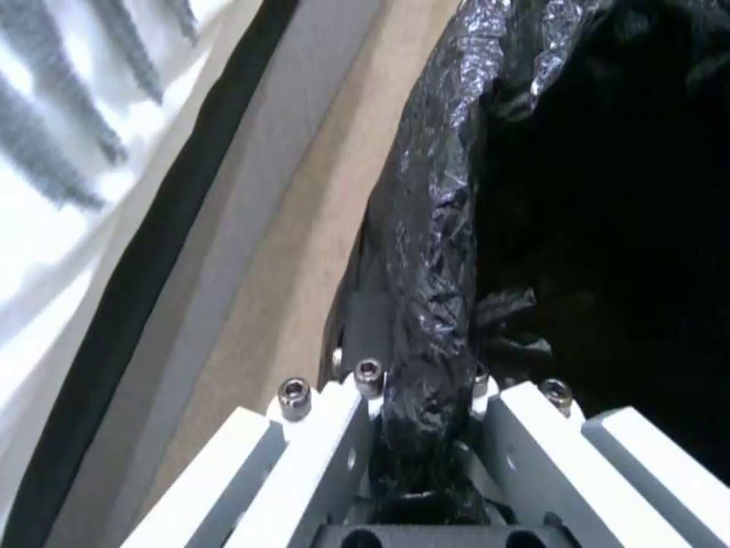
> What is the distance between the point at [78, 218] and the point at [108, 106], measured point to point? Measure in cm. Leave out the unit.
6.4
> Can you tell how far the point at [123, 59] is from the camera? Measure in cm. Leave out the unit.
27.1
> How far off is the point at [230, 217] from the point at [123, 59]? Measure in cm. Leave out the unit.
29.6
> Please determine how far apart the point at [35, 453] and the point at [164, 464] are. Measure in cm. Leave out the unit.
25.0
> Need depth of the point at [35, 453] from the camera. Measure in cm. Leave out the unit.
28.4
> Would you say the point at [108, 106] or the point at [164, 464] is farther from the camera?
point at [164, 464]
